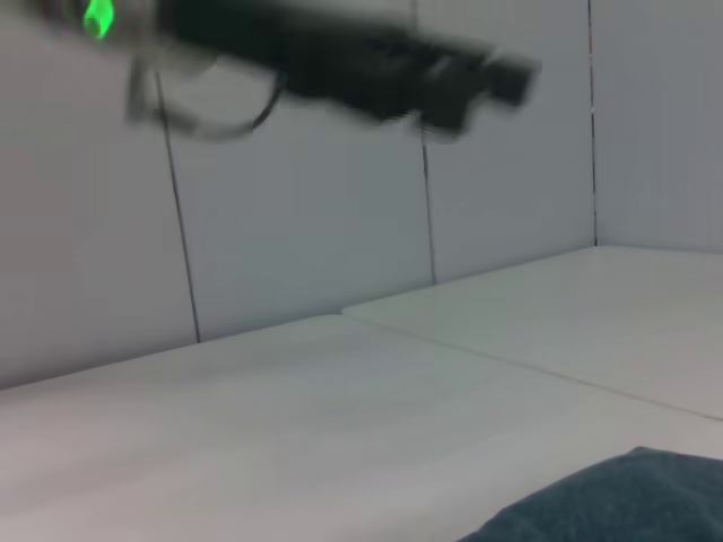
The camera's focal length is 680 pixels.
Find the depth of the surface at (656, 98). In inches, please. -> 47.6
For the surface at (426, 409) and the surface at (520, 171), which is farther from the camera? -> surface at (520, 171)
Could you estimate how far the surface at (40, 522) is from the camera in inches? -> 18.4
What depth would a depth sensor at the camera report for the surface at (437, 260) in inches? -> 44.3
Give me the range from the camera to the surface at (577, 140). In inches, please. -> 50.8
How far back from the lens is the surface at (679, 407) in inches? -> 22.0
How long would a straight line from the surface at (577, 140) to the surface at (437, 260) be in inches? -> 15.5
